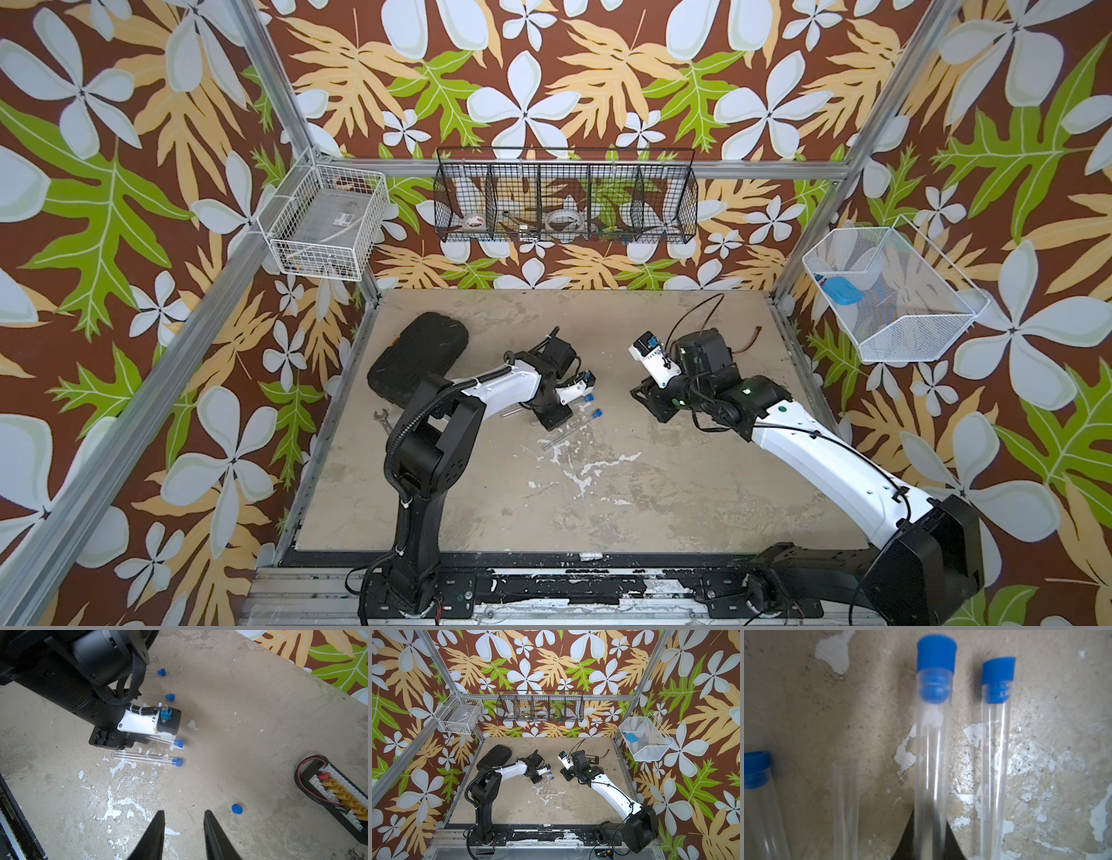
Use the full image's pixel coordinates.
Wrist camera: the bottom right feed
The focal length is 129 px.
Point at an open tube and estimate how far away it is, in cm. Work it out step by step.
Location: (845, 805)
Edges: (833, 809), (858, 809)
Size in the image = 858 − 833 = 25 px
Actual size ≈ 1.9 cm
Depth = focal length × actual size / size in the image = 129 × 1.9 / 25 = 9.8 cm
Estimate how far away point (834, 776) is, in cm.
9.2
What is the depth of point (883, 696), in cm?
8.1
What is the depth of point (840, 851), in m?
0.105
